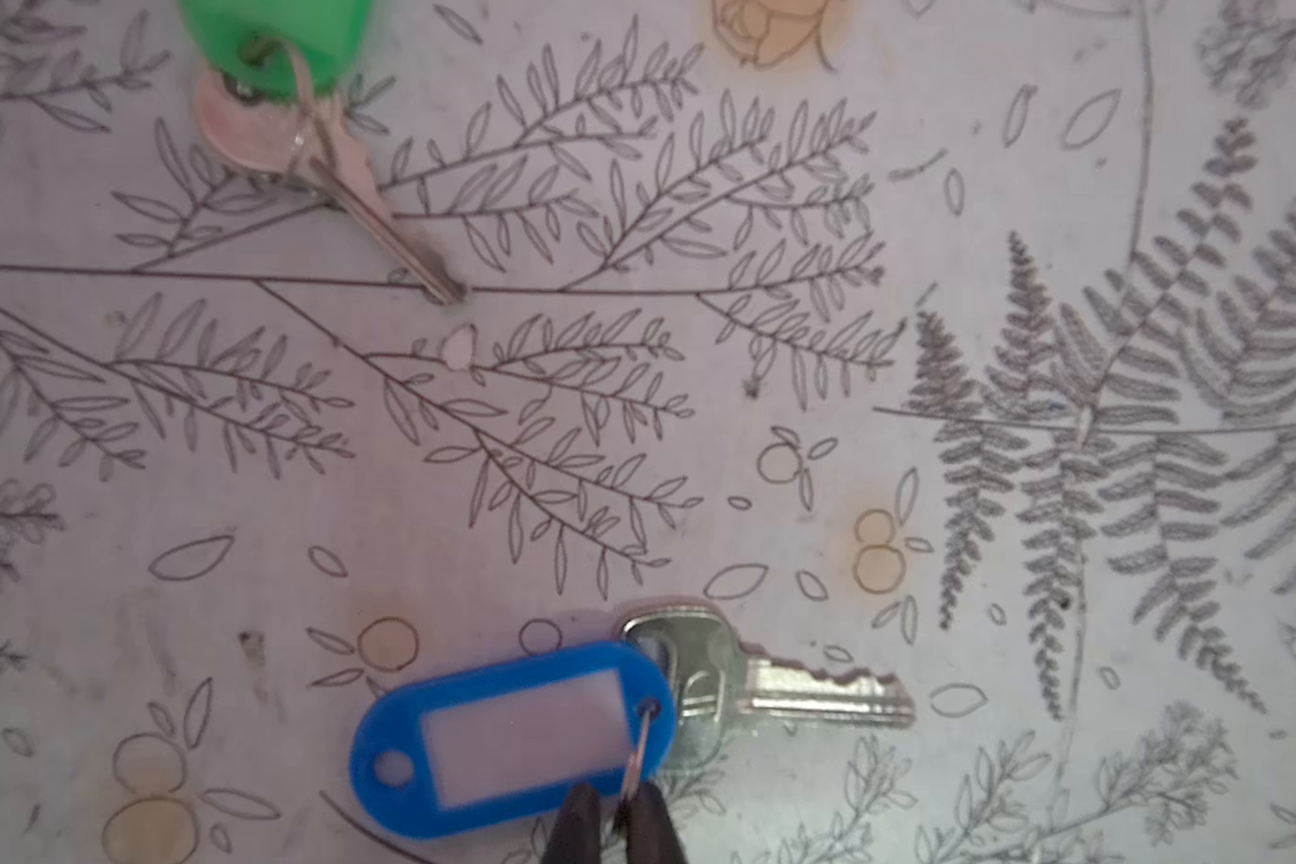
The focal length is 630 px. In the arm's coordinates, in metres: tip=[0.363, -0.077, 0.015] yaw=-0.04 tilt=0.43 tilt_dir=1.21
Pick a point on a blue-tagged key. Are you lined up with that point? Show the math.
Blue-tagged key: at (476, 747)
Going straight down, the gripper lands at: (603, 792)
Gap right in the image ≈ -0.019 m
Gap up in the image ≈ 0.010 m
Image right, in the arm's axes = (cos(yaw), sin(yaw)) = (cos(-0.04), sin(-0.04)) = (0.999, -0.040)
Image up, in the arm's axes = (-sin(yaw), cos(yaw)) = (0.040, 0.999)
Move = gap right × image right + gap up × image up = -0.019 × (0.999, -0.040) + 0.010 × (0.040, 0.999) = (-0.019, 0.011) m
Goal = tip + move = (0.363, -0.077) + (-0.019, 0.011) = (0.344, -0.066) m
Distance to move = √((-0.019)² + 0.011²) = 0.022 m
Lined up (within 0.02 m)? 0.022 ≥ 0.02, so no
